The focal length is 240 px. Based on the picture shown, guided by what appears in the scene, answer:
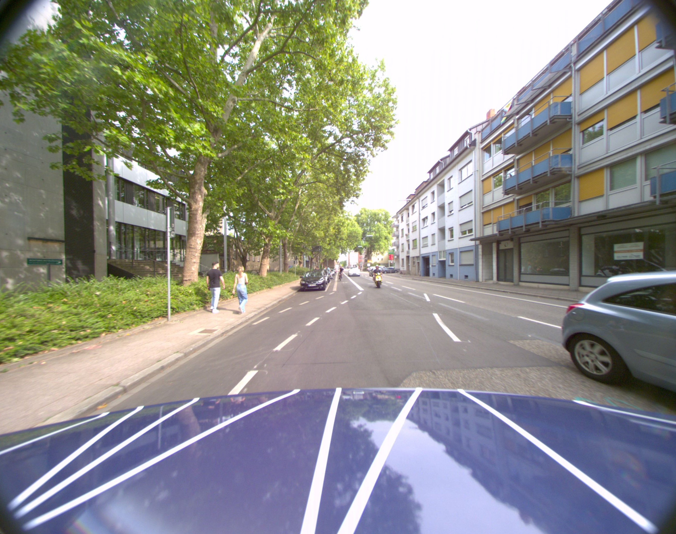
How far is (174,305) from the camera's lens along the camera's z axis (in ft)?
24.9

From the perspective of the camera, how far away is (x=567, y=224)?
12202 millimetres

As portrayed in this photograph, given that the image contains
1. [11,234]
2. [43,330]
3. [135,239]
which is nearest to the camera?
[43,330]

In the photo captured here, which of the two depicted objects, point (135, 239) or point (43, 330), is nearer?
point (43, 330)

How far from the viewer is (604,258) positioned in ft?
53.7

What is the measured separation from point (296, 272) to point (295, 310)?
24721 millimetres

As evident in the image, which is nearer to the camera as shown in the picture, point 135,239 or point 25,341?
point 25,341

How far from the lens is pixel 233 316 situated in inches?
325

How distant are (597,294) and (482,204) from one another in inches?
803

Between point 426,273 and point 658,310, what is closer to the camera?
point 658,310

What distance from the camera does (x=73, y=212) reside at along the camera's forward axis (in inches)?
457

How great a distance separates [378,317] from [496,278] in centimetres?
1549

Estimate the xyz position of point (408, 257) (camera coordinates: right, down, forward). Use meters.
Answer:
(12.74, -2.20, 43.55)

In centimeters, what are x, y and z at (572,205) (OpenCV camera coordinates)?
(1230, -337, 1255)

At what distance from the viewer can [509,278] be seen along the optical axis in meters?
17.4

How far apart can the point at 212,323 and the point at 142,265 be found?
1319 cm

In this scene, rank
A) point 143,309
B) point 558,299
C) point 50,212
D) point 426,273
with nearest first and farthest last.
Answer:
point 558,299 < point 143,309 < point 50,212 < point 426,273

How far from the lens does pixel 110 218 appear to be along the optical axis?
47.7 ft

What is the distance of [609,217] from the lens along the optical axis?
407 inches

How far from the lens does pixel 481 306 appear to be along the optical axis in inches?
378

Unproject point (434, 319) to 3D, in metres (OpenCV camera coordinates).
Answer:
(2.94, 1.54, 7.36)

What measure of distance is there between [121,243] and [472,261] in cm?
3062

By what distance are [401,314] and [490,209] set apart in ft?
53.0
